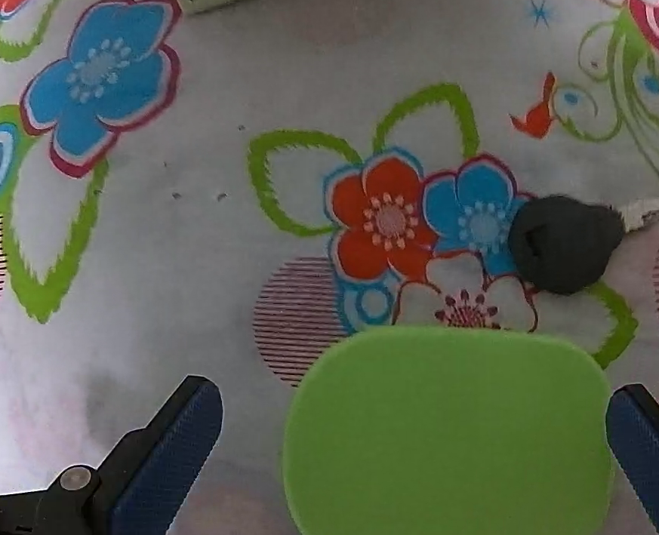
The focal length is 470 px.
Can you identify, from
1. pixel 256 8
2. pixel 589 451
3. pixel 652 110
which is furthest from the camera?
pixel 256 8

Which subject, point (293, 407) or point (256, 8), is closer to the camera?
point (293, 407)

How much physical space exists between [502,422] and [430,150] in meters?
0.09

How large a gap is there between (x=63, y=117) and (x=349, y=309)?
5.67 inches

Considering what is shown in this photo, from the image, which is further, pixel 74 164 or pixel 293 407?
pixel 74 164

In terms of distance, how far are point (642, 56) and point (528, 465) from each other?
16.2cm

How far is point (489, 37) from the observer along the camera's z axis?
150mm

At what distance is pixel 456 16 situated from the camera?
15.4cm

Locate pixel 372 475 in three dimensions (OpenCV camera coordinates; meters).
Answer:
(0.010, 0.054, 0.112)

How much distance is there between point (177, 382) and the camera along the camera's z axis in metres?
0.13

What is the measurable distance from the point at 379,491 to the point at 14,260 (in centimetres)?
15.3

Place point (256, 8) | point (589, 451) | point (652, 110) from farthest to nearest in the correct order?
point (256, 8) > point (652, 110) > point (589, 451)

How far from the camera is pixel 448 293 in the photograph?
0.420ft

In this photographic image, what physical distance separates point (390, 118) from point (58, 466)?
164 millimetres

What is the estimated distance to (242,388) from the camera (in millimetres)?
129

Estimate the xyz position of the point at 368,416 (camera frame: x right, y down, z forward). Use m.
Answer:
(0.009, 0.039, 0.116)

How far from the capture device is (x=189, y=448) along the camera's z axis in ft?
0.32

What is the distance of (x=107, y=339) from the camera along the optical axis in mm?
138

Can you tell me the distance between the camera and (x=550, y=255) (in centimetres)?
12.3

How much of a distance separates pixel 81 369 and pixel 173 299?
0.04 meters

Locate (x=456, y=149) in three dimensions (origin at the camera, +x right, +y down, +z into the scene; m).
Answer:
(0.039, -0.037, 0.139)

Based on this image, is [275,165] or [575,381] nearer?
[575,381]

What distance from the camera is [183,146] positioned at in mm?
152
